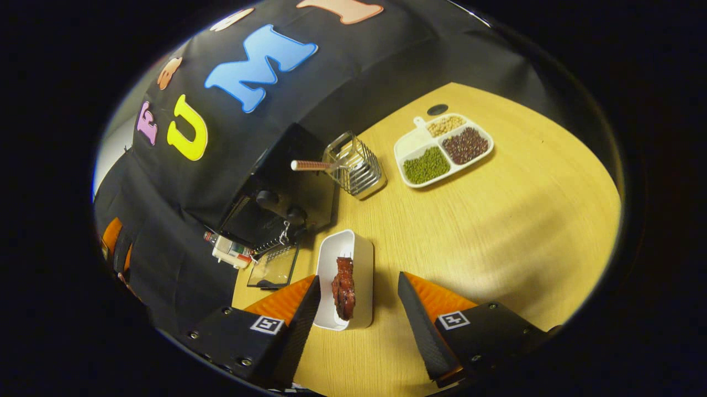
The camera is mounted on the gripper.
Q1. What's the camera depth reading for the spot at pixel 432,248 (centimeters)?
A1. 17.8cm.

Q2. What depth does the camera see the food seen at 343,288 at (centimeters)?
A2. I'd estimate 12.8cm.

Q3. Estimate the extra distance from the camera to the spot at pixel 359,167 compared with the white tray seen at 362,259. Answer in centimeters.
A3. That's about 13.4cm.

